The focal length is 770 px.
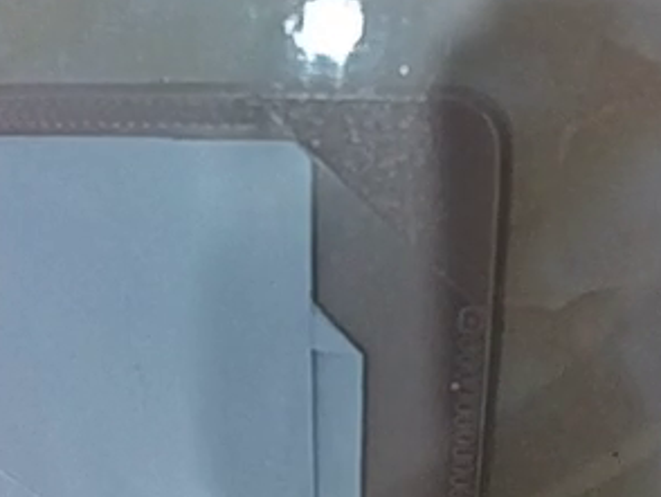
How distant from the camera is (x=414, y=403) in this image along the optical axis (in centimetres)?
9.2

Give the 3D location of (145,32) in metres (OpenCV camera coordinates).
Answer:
(-0.023, -0.026, 0.089)

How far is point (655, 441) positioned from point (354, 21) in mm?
63

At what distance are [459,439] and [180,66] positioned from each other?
5.6 centimetres

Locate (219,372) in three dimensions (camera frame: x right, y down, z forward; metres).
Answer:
(-0.014, 0.015, 0.095)

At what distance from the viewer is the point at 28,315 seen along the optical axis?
9.8 cm

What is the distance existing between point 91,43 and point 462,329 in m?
0.06

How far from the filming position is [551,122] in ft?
0.27

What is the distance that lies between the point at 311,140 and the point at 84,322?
3.8 cm

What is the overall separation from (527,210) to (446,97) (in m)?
0.02

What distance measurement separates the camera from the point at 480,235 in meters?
0.09

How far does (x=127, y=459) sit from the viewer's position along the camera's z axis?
10.0 centimetres

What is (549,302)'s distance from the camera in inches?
3.41

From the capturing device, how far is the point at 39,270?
0.10m

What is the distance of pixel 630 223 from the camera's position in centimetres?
8.3

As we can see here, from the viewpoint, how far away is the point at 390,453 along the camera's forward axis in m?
0.09

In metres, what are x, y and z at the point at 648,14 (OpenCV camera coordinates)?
(0.036, -0.026, 0.079)
